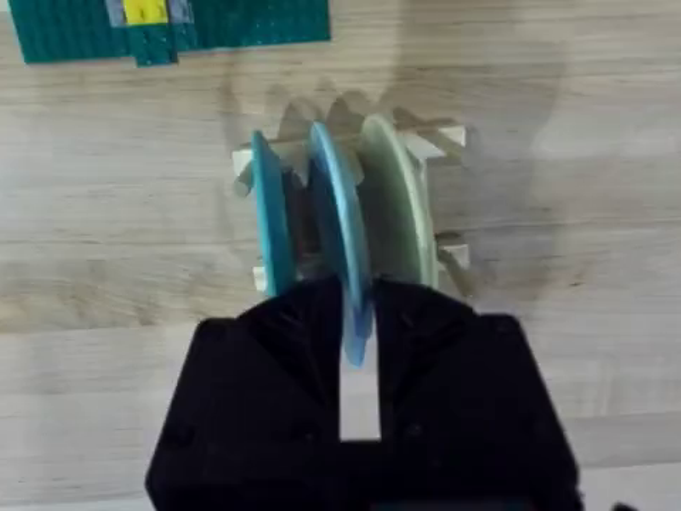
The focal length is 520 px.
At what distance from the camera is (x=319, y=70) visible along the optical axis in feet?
0.915

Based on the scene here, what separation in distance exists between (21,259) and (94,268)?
42 mm

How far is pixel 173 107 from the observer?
285 millimetres

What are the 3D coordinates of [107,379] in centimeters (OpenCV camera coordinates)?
(-15.2, 8.1, 34.3)

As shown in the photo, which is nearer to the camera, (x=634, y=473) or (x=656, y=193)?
(x=656, y=193)

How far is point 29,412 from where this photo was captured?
0.351 m

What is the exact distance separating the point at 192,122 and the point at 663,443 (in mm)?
385

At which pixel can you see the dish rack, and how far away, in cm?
(450,141), 28.5 cm

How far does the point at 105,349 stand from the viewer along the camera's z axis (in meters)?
0.335

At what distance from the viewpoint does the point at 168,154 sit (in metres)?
0.294

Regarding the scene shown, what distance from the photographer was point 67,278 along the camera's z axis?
319 mm

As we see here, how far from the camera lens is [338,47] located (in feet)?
0.902

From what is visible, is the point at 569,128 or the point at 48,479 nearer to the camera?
the point at 569,128

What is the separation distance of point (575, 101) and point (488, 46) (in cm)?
5.9

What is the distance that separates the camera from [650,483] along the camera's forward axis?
38.1 cm

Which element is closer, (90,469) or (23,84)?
(23,84)

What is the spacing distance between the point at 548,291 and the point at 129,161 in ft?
0.864

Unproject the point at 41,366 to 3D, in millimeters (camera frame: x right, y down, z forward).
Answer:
(-192, 72, 339)
